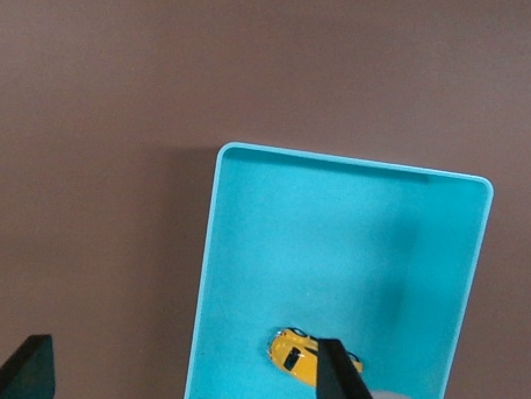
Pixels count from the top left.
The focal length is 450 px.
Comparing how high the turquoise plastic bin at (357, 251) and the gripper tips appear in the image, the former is higher.
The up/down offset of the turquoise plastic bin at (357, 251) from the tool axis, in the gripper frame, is 2.1 in down.
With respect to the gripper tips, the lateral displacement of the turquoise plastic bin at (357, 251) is 6.6 in right.
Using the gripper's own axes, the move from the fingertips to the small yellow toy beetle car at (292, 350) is 3.7 in right, 6.2 in down and 12.0 in forward.
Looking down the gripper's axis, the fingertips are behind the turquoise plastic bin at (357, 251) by 12.9 in.
